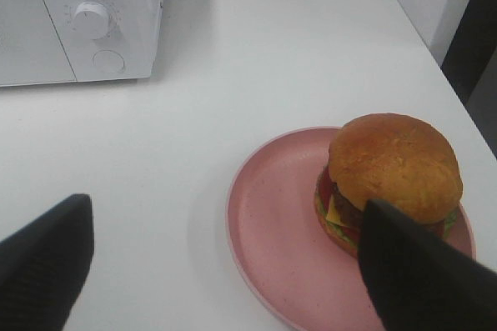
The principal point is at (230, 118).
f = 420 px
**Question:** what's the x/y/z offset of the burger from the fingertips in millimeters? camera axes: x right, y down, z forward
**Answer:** (125, 0, 205)

